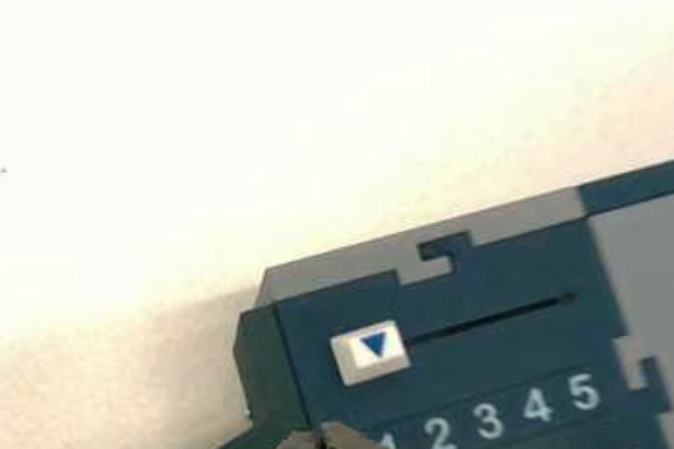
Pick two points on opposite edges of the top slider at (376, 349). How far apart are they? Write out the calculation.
True size ≈ 1.9 cm
Edge pixels: (336, 363), (401, 342)
Size in the image = sqrt((401 - 336)^2 + (363 - 342)^2) = 68 px
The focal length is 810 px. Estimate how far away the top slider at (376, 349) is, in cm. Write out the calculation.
Depth = focal length * true size / size in the image = 810 * 1.9 / 68 = 22.6 cm
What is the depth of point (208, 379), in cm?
31.4
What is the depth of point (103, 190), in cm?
32.3
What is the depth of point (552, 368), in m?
0.235
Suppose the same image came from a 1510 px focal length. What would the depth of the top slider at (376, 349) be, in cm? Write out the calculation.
Depth = focal length * true size / size in the image = 1510 * 1.9 / 68 = 42.2 cm
